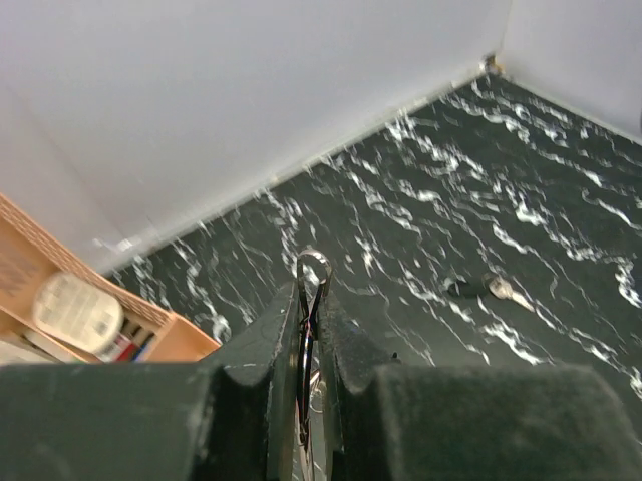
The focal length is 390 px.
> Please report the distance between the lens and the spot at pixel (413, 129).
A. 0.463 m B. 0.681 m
B.
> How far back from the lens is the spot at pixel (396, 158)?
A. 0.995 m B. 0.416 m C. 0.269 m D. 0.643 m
D.
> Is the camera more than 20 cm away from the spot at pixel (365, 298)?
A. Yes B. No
A.
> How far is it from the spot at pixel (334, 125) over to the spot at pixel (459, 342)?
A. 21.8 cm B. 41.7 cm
B.
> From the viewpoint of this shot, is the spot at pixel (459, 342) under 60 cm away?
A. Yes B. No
A.
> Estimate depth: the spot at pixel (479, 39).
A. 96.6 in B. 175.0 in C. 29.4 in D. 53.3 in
C.
